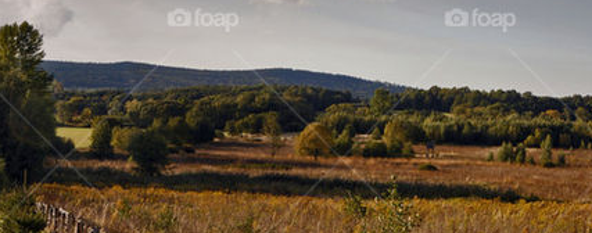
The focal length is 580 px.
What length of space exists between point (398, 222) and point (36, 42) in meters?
56.2

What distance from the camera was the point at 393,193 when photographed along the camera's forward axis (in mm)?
7803

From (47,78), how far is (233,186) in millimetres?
27259

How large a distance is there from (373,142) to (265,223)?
2774 inches

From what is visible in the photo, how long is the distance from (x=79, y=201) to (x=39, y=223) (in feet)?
53.8

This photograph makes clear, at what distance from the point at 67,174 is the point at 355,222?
41391mm

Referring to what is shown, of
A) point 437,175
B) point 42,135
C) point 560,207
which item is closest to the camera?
point 560,207

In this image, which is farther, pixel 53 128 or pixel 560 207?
pixel 53 128

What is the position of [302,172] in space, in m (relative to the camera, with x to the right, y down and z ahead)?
(0.35, 5.07, 53.17)

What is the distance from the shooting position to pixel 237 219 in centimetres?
1176

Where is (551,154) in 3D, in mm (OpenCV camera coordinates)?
(28724, 4644, 75293)

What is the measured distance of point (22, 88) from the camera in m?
48.9

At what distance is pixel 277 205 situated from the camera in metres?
16.7

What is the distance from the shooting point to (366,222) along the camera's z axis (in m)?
10.2

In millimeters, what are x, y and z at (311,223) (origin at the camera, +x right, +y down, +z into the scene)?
(233, 2040, 11223)

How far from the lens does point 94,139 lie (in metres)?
64.6

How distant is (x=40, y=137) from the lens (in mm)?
43242

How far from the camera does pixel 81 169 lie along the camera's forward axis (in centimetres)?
4926

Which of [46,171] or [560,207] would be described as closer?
[560,207]

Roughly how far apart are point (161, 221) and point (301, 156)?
59.7 metres

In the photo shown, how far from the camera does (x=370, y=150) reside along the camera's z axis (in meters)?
78.2

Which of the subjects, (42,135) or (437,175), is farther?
(437,175)

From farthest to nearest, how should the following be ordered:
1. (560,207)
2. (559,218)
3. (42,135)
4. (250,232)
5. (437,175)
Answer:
(437,175) → (42,135) → (560,207) → (559,218) → (250,232)
